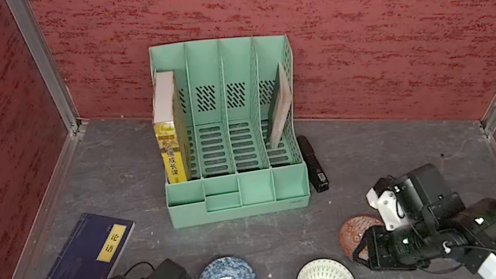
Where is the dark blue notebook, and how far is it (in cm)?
(93, 250), 97.2 cm
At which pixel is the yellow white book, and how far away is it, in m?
(163, 83), 0.933 m
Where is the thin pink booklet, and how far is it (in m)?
(285, 92), 1.040 m
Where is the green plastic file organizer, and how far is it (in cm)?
(224, 89), 115.4 cm
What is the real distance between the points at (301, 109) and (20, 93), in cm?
70.8
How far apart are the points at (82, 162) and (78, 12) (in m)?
0.38
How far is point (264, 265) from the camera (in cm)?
95.7
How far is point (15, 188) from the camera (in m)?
1.00
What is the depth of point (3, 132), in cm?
95.0
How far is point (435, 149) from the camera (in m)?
1.18
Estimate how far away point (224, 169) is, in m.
1.12
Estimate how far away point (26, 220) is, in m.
1.04
